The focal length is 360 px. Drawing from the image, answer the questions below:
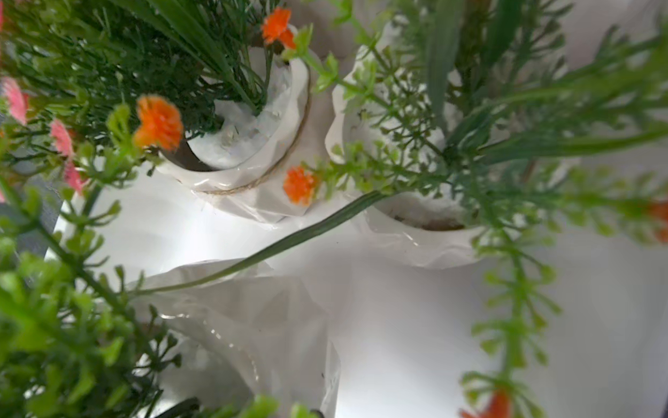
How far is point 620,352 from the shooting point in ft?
0.59

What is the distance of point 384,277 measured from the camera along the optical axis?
0.20m

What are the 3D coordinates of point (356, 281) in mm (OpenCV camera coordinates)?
(12, 39, 207)

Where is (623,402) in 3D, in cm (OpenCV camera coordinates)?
(13.1, 8.4, 17.6)

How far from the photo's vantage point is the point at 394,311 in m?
0.20

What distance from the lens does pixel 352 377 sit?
19.8 cm

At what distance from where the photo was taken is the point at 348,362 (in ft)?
0.65

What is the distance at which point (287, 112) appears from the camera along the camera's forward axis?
6.27 inches

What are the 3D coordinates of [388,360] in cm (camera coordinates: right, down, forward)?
(2.8, 7.8, 19.6)

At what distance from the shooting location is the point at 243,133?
0.16 m

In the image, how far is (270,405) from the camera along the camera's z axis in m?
0.08

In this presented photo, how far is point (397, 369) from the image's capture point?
0.20 meters
